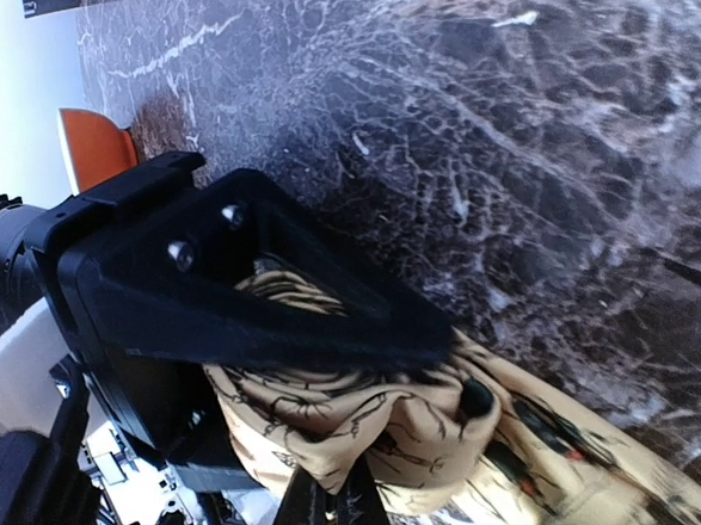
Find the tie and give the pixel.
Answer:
(352, 421)

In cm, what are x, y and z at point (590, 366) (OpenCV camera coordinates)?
(4.7, 2.0, 6.9)

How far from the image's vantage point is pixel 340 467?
3.03 inches

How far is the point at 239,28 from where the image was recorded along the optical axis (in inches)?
4.74

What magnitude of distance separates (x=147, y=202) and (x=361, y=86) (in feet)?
0.21

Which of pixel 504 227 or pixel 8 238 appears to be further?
pixel 8 238

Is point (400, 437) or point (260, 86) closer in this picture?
point (400, 437)

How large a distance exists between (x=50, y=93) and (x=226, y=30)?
0.58 m

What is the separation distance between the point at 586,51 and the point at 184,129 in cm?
18.7

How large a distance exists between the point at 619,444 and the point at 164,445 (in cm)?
12.1

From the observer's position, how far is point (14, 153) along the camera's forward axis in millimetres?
491

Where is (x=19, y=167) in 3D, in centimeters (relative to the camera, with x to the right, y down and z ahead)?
(-54.4, -15.8, 50.8)

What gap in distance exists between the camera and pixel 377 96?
0.291ft

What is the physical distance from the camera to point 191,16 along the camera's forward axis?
14.5 centimetres

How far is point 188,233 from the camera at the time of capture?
94 mm

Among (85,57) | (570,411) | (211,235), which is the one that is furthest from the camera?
(85,57)

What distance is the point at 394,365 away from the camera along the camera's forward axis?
83mm

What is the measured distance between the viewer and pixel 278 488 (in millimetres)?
89
